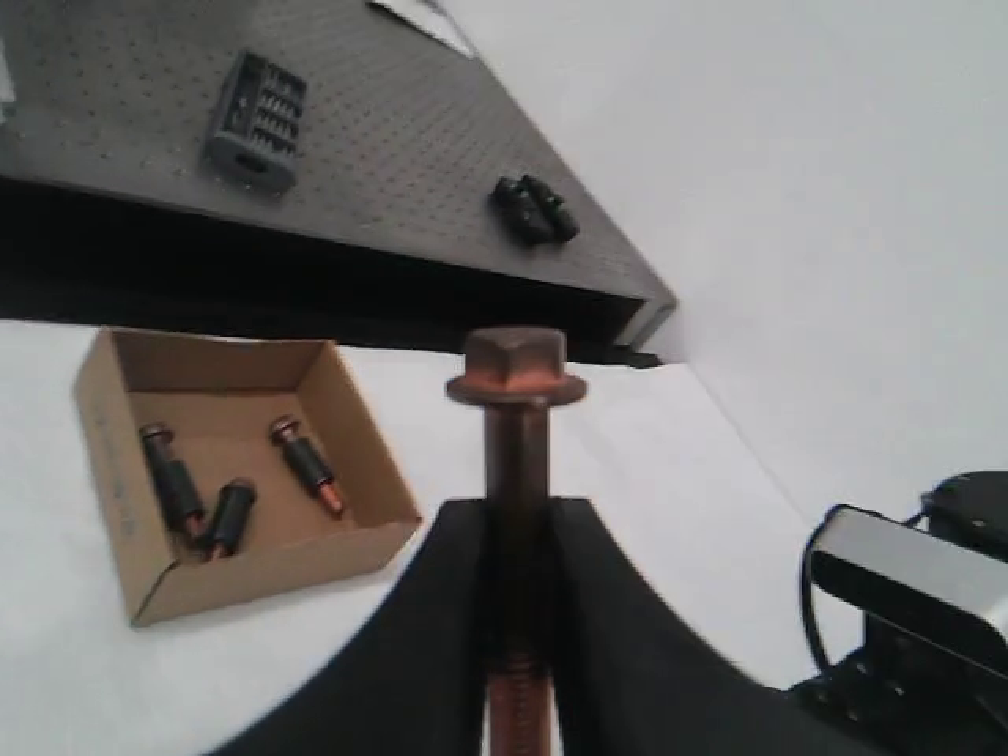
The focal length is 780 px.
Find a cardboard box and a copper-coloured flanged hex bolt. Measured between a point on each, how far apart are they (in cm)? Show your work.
Cardboard box: pixel (214, 389), depth: about 49.5 cm
Copper-coloured flanged hex bolt: pixel (306, 463), depth: about 47.8 cm
Gap in the image plane: about 7.6 cm
Depth gap = 49.5 - 47.8 = 1.7 cm
Distance = sqrt(gap in the image plane^2 + depth gap^2) = sqrt(7.6^2 + 1.7^2) = 7.8 cm
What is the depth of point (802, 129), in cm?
86.3
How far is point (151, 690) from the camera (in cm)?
35.0
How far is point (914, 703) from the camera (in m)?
0.252
